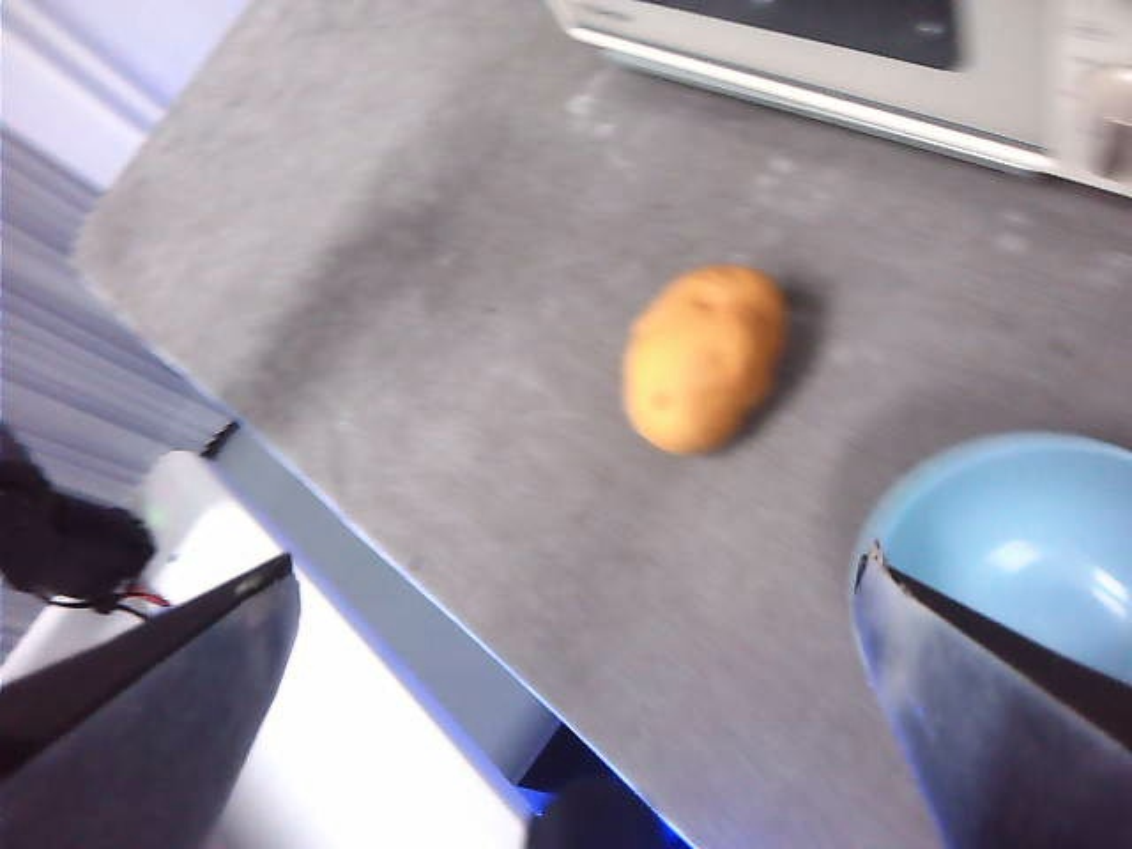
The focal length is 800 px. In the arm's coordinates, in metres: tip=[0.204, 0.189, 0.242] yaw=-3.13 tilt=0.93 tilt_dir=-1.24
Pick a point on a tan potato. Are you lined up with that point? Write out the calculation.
Tan potato: at (704, 345)
Spot straight below the gripper: (804, 743)
Error right in the image ≈ -0.013 m
Error up in the image ≈ 0.157 m
Image right, in the arm's axes = (cos(yaw), sin(yaw)) = (cos(-3.13), sin(-3.13)) = (-1.000, -0.012)
Image up, in the arm's axes = (-sin(yaw), cos(yaw)) = (0.012, -1.000)
Move = error right · image right + error up · image up = -0.013 · (-1.000, -0.012) + 0.157 · (0.012, -1.000) = (0.015, -0.157) m
New position = tip + move = (0.204, 0.189) + (0.015, -0.157) = (0.219, 0.032) m
Distance to move = √(0.015² + (-0.157)²) = 0.158 m
Lined up (within 0.02 m)? 0.158 ≥ 0.02, so no
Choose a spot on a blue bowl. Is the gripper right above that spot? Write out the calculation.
Blue bowl: at (1012, 522)
Spot straight below the gripper: (804, 743)
Error right in the image ≈ 0.092 m
Error up in the image ≈ 0.075 m
Image right, in the arm's axes = (cos(yaw), sin(yaw)) = (cos(-3.13), sin(-3.13)) = (-1.000, -0.012)
Image up, in the arm's axes = (-sin(yaw), cos(yaw)) = (0.012, -1.000)
Move = error right · image right + error up · image up = 0.092 · (-1.000, -0.012) + 0.075 · (0.012, -1.000) = (-0.091, -0.076) m
New position = tip + move = (0.204, 0.189) + (-0.091, -0.076) = (0.113, 0.113) m
Distance to move = √((-0.091)² + (-0.076)²) = 0.119 m
Lined up (within 0.02 m)? 0.119 ≥ 0.02, so no
